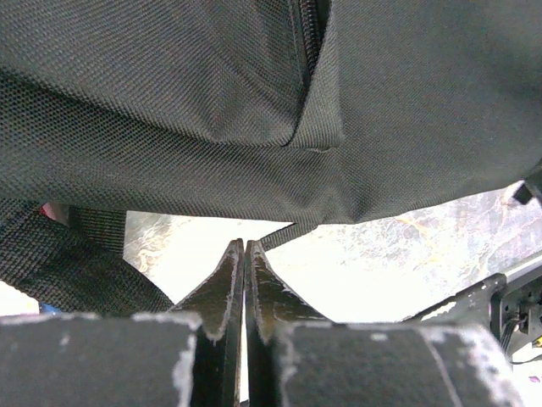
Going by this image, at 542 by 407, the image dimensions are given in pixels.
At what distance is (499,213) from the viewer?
350 millimetres

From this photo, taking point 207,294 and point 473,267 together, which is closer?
point 207,294

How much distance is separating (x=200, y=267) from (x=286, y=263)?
0.190ft

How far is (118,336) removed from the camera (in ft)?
0.104

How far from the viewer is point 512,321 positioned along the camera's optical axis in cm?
36.8

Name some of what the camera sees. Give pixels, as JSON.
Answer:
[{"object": "strap", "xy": [54, 259]}]

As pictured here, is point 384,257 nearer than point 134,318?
No

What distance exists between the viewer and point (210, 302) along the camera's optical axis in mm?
84

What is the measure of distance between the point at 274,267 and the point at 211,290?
14.0 centimetres

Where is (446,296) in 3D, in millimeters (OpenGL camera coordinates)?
(152, -81, -325)

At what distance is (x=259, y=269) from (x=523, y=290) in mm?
371

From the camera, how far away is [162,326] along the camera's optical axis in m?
0.033

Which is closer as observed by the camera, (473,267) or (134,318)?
(134,318)

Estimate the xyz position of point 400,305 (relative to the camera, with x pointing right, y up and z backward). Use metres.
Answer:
(0.103, -0.081, -0.296)

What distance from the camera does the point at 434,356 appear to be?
3.2cm

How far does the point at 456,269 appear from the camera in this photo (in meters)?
0.327

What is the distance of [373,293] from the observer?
0.279 m

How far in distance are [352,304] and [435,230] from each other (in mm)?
99
